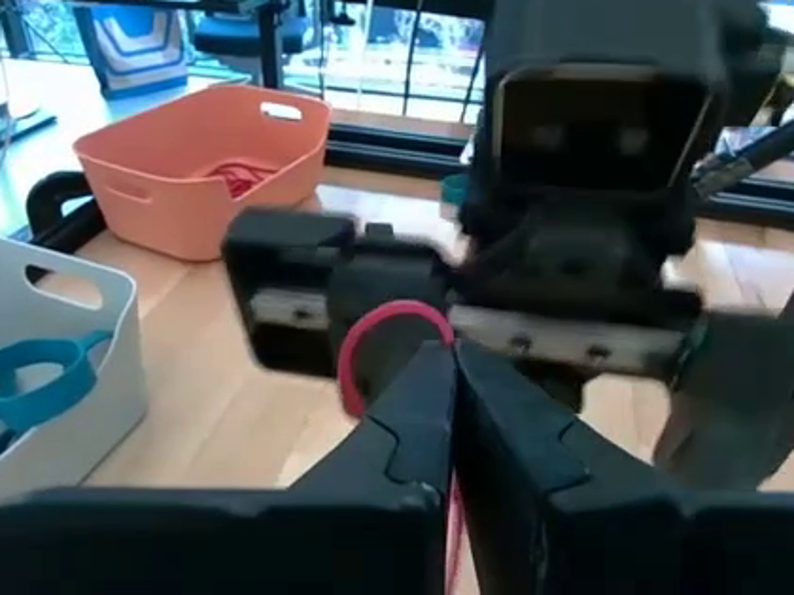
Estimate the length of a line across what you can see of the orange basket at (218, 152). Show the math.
Real size ≈ 20.8 cm
Opposite edges: (105, 214), (327, 128)
Apparent size = √((327 - 105)² + (214 - 128)²) = 238 px
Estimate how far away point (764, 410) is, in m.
0.130
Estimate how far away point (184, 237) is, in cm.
45.7
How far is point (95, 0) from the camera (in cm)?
186.4
